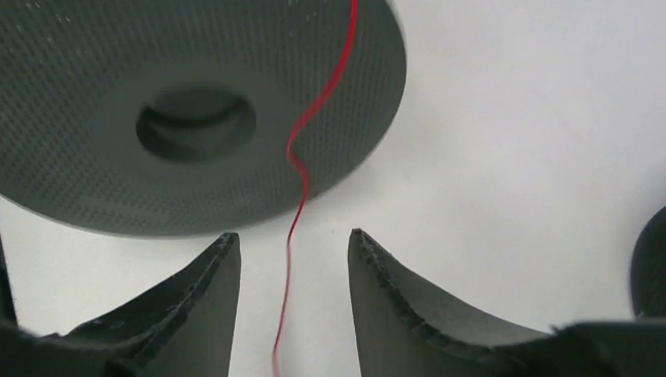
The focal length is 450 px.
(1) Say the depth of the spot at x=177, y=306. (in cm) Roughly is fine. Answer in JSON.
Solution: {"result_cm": 8}
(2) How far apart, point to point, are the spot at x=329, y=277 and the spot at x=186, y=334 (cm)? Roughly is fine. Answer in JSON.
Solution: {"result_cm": 25}
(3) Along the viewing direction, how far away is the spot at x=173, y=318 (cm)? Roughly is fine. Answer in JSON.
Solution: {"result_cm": 7}
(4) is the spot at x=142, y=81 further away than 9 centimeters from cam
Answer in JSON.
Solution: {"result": true}
